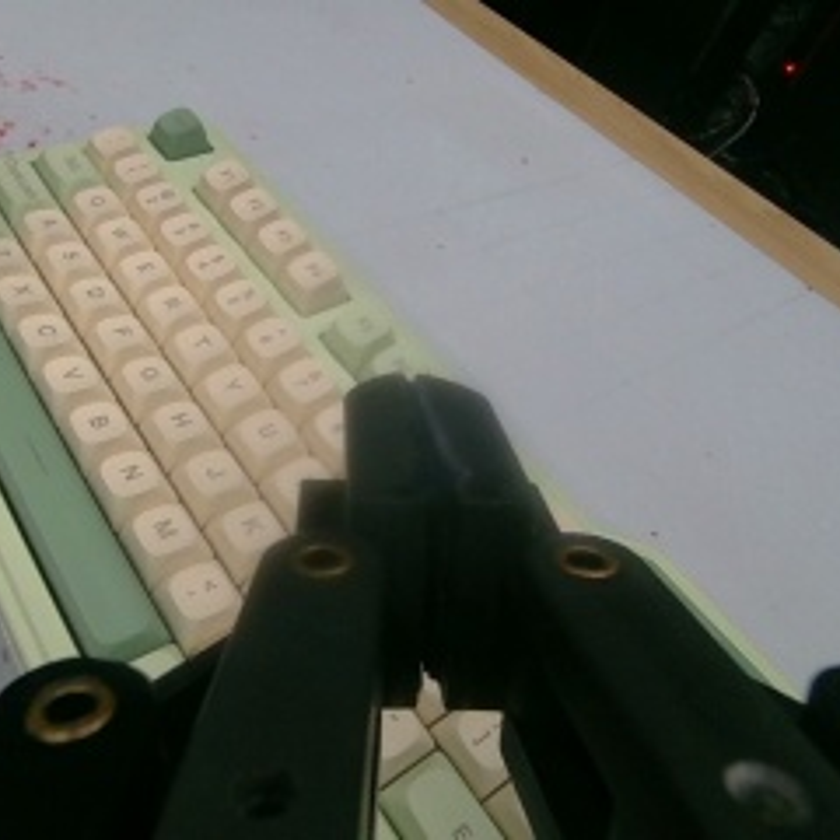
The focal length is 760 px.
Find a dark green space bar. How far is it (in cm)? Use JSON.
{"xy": [99, 593], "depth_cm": 17.3}
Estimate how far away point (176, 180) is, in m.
0.283
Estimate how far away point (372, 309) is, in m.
0.240
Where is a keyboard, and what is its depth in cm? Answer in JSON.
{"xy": [131, 327], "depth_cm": 22.6}
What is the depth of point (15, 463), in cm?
19.0
